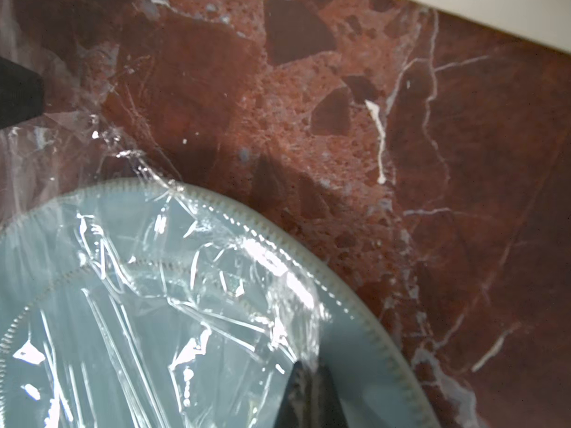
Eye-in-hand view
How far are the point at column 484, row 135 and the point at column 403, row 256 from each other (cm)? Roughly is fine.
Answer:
~4 centimetres
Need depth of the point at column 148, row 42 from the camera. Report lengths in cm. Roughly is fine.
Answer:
Estimated at 13 centimetres.
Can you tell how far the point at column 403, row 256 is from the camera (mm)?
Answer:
It's 104 millimetres away.
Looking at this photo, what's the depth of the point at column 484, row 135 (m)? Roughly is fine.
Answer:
The point at column 484, row 135 sits about 0.09 metres away.
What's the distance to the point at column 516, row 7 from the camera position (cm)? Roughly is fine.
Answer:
9 centimetres from the camera.
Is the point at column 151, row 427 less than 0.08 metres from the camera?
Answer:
no
